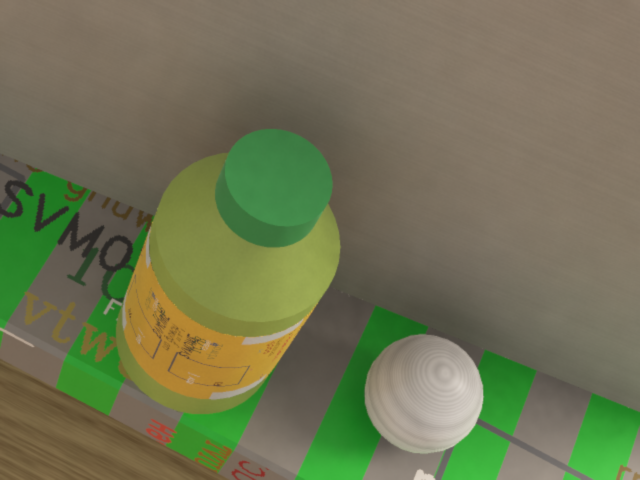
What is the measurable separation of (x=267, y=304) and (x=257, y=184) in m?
0.04

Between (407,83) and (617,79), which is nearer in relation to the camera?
(617,79)

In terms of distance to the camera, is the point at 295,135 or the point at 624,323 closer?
the point at 295,135

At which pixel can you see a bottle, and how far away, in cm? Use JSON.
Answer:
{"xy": [229, 272], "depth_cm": 37.1}

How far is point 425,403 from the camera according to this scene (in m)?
0.43

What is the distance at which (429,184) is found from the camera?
1.350 feet

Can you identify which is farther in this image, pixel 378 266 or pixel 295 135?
pixel 378 266

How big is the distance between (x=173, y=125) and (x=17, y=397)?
2.961ft

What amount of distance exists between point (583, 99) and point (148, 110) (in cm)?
14.0

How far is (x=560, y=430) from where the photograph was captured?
48.2 centimetres

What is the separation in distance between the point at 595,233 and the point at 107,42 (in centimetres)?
15.8

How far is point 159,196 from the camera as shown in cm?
46.3

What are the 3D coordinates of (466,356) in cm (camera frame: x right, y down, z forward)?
(4.9, 3.9, 44.5)

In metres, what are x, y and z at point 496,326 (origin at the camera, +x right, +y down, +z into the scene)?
(0.062, 0.031, 0.472)

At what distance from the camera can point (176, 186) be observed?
1.270 feet

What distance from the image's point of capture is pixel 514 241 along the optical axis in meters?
0.42

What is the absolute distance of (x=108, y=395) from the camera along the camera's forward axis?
453 millimetres

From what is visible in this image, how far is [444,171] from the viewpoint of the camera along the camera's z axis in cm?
40.4
